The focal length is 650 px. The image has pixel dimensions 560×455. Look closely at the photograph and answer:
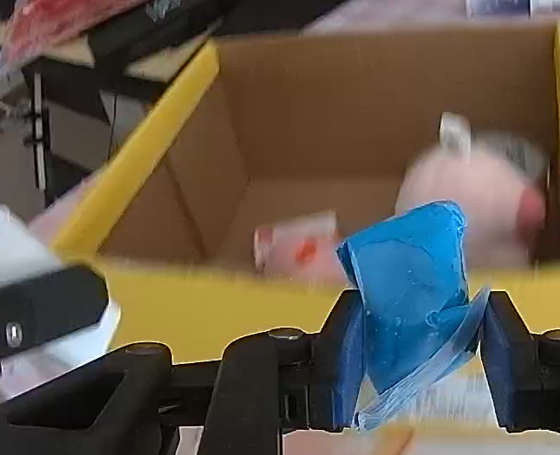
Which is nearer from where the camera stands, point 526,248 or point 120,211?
point 526,248

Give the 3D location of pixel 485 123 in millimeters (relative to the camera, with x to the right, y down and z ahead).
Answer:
(133, -67, 401)

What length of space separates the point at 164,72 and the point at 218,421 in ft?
2.105

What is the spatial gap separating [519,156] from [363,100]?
4.31 inches

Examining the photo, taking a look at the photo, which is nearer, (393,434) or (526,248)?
(526,248)

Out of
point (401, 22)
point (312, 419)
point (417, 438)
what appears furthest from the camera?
point (401, 22)

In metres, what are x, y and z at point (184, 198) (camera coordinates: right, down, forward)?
(-0.059, -0.017, 0.398)

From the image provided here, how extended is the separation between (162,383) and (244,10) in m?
0.666

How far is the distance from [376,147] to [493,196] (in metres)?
0.178

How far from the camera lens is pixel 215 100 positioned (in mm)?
437

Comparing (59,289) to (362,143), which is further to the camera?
(362,143)

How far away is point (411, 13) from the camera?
0.679m

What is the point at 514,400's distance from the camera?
0.093m

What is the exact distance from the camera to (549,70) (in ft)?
1.192

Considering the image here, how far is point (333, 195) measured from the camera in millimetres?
460

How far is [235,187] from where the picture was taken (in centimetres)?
47.1

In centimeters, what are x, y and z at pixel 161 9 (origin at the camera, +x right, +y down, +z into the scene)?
(-14.2, -24.1, 70.2)

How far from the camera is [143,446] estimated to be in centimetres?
7.7

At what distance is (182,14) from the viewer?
69.1cm

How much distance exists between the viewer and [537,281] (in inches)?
8.34

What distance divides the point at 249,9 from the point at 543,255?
51.3cm

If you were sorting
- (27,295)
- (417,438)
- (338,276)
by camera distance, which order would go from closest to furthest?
1. (27,295)
2. (417,438)
3. (338,276)

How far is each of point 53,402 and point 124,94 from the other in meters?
0.694
